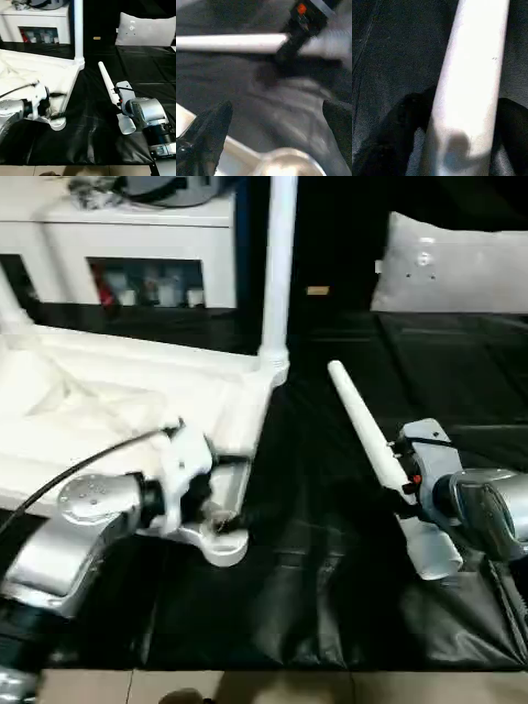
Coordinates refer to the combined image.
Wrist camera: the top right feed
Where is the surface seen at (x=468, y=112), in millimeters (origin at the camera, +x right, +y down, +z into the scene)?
(13, 11, 68)

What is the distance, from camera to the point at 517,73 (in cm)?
11.1

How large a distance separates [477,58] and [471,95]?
20 mm

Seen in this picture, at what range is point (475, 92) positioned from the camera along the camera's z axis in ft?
0.230

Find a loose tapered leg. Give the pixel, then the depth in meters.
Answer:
(472,84), 0.071 meters

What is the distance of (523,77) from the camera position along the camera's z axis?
110mm

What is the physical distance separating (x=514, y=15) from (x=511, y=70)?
0.160 feet

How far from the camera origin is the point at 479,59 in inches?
2.89

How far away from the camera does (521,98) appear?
0.107 metres

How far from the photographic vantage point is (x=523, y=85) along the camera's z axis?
10.9 centimetres

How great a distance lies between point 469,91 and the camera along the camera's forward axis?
0.070 metres

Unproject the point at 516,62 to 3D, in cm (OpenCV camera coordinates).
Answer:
(6.1, -2.1, 11.3)

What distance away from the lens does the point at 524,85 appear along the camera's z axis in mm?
109
